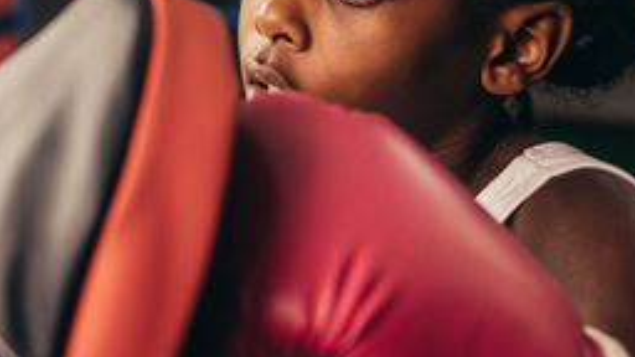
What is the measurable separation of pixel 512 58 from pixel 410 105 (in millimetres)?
83

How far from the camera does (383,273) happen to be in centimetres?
62

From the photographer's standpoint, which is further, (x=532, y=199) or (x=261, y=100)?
(x=532, y=199)

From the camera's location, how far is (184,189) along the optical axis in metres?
0.58

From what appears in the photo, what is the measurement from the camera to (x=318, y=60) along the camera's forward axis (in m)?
1.07

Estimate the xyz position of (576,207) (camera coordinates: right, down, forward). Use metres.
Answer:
(0.14, 0.02, 0.93)

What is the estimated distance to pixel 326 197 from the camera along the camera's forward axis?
634 millimetres

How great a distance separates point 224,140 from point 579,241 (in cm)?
35

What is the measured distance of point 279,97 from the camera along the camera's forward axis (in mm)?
670

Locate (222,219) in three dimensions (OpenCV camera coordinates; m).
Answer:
(-0.04, 0.02, 0.63)

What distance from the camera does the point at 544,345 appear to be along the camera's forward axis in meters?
0.64

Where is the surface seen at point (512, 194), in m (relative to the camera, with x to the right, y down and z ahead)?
(0.12, 0.01, 0.99)

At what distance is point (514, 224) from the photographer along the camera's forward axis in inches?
38.0

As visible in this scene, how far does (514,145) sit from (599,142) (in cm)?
274

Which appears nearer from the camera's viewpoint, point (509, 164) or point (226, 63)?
point (226, 63)

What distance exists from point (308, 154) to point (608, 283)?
0.28 meters

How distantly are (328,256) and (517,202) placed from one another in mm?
369

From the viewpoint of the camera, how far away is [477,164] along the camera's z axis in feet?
3.57

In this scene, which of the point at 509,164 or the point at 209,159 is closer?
the point at 209,159

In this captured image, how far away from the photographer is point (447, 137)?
1106mm

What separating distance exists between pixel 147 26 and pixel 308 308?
0.40 feet
